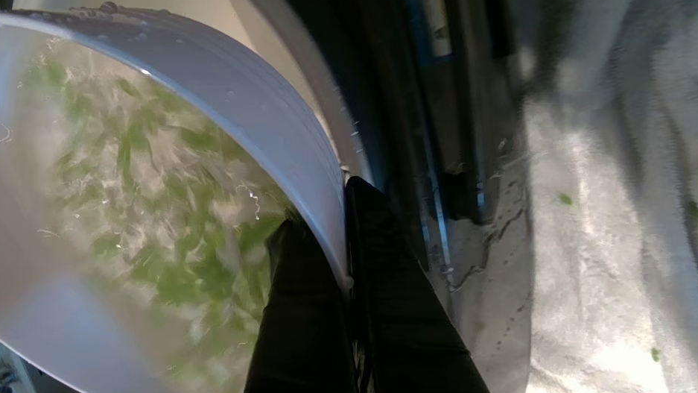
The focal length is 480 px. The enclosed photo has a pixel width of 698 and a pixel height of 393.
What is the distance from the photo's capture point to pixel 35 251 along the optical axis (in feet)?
0.465

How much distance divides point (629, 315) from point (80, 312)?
0.866 ft

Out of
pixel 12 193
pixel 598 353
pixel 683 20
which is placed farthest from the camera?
pixel 598 353

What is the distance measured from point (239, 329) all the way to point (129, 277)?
0.128 feet

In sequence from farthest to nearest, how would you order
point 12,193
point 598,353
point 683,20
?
point 598,353, point 683,20, point 12,193

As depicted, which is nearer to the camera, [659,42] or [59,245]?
[59,245]

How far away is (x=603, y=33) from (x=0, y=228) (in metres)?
0.244

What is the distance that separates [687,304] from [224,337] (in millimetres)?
213

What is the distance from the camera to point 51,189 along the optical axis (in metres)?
0.139

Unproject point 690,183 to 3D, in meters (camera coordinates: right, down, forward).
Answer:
(0.143, -0.005, 0.215)

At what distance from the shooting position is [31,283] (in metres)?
0.141

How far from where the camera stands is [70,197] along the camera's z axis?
0.461ft

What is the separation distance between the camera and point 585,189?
24.9 centimetres

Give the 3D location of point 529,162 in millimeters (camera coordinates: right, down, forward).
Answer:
(94, -18, 263)

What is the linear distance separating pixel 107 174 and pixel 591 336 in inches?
10.59

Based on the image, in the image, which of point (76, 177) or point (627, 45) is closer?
point (76, 177)

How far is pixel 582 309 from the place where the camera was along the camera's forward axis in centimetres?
28.0

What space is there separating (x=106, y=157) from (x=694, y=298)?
253mm

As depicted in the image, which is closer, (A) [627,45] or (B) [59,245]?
(B) [59,245]

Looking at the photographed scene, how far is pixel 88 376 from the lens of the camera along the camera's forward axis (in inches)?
5.64

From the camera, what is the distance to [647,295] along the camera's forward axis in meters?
0.250

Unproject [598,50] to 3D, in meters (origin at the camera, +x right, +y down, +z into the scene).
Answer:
(0.109, -0.064, 0.224)

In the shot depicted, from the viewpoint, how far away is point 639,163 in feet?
0.741
